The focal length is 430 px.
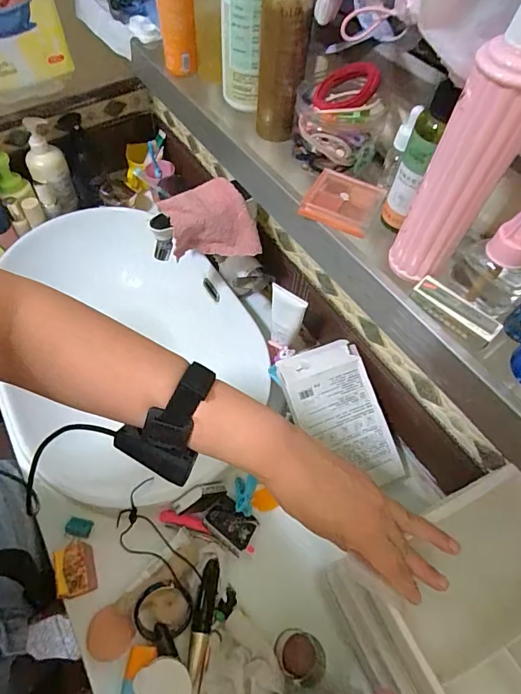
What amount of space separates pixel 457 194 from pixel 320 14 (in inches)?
7.94

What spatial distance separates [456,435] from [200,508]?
34.9 cm

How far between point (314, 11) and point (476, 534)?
478 mm

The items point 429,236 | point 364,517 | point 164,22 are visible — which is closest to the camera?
point 429,236

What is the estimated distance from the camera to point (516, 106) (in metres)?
0.216

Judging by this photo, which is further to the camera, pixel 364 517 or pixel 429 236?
pixel 364 517

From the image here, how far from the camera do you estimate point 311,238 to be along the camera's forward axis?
0.405 meters

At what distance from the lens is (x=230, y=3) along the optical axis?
0.371 metres

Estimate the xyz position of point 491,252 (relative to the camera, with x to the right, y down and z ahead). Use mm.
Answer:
(157, -66, 299)

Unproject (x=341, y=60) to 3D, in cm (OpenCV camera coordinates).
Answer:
(7.2, -25.9, 37.3)

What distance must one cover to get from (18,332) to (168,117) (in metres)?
0.688

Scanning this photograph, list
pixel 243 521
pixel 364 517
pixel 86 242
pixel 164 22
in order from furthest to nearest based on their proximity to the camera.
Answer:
pixel 86 242 → pixel 243 521 → pixel 164 22 → pixel 364 517

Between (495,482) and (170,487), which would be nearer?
(495,482)

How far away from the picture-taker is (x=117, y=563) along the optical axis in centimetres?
57.8

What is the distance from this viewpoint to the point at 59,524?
0.592m

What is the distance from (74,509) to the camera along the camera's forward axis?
0.603m

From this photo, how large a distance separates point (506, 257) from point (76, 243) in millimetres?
768

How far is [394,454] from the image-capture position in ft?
2.105

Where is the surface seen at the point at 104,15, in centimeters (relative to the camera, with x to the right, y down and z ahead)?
(-21.5, -45.7, 54.7)

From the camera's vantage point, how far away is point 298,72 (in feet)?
1.288

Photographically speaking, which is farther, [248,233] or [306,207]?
[248,233]

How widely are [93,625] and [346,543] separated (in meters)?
0.388

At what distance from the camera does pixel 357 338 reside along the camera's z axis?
2.098 ft
